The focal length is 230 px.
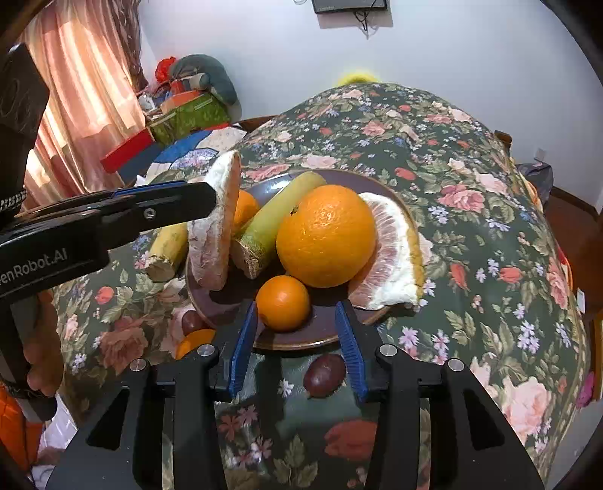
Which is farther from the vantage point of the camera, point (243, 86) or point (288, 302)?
point (243, 86)

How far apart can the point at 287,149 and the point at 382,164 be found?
18.4 centimetres

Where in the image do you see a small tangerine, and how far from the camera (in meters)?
(283, 302), 0.128 meters

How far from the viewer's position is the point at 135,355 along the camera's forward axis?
0.460 feet

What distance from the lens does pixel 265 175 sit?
0.297 meters

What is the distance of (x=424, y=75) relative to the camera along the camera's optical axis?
2.813ft

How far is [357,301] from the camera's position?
0.137 meters

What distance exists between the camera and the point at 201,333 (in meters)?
0.126

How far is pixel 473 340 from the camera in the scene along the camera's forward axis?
116mm

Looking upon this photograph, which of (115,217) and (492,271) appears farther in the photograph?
(492,271)

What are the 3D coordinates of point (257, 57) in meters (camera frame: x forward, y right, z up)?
(1.120, -0.240, 1.260)

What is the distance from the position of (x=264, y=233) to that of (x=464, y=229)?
18.0 centimetres

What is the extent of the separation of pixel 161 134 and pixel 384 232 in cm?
173.0

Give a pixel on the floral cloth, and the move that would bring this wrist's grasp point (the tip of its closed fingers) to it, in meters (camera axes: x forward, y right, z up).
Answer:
(470,210), offset (0.065, 0.187, 0.079)

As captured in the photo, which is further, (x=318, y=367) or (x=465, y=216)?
(x=465, y=216)

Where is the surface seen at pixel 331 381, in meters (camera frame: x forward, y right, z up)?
(0.108, 0.020, -0.069)

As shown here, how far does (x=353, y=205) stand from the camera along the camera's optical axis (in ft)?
0.416

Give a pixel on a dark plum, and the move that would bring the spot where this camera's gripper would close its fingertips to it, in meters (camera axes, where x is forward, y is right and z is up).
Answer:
(325, 375), offset (-0.019, 0.015, -0.029)

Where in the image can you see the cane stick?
(279,215)

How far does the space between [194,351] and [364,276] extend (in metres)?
0.106

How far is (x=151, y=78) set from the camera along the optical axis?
1326mm
